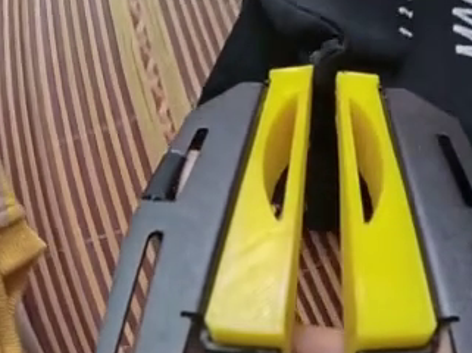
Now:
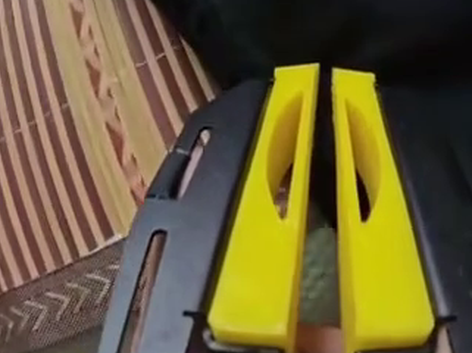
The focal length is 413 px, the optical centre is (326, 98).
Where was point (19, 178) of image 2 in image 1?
out of view
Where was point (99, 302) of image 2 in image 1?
out of view
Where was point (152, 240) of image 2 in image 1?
on the gripper
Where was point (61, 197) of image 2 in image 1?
out of view
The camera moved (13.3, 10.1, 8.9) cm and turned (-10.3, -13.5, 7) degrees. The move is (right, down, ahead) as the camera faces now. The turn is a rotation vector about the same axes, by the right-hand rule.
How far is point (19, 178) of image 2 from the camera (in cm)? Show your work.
In image 1: out of view, so can't triangulate
Depth: about 18.2 cm
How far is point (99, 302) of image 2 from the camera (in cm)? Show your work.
In image 1: out of view, so can't triangulate
Depth: about 16.9 cm
